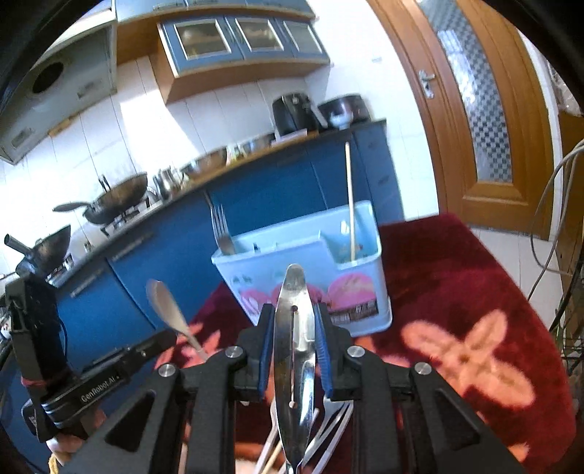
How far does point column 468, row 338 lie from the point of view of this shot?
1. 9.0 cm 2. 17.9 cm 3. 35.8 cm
2
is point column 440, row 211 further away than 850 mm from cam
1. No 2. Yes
2
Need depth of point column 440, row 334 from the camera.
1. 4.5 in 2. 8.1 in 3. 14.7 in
2
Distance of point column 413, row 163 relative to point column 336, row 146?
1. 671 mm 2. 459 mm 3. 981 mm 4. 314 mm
1
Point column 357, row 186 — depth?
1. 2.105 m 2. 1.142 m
2
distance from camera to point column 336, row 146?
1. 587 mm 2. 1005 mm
2
